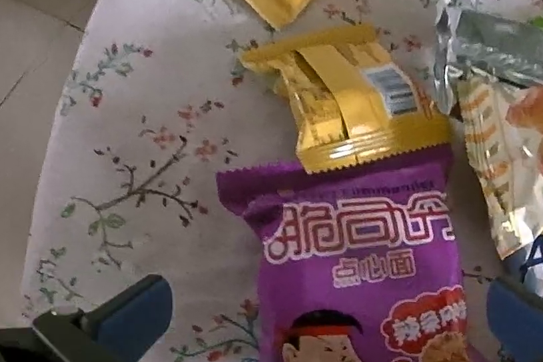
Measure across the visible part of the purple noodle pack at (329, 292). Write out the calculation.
True size ≈ 6.9 cm
Endpoints: (259, 306), (460, 267)
Size in the image = √((460 - 259)² + (306 - 267)²) = 205 px
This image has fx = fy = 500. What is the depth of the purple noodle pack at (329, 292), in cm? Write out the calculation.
Depth = focal length × true size / size in the image = 500 × 6.9 / 205 = 16.8 cm
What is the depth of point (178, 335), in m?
0.172
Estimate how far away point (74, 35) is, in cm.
55.3
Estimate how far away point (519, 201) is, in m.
0.163
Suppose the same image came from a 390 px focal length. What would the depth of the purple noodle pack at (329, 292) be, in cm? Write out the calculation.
Depth = focal length × true size / size in the image = 390 × 6.9 / 205 = 13.1 cm
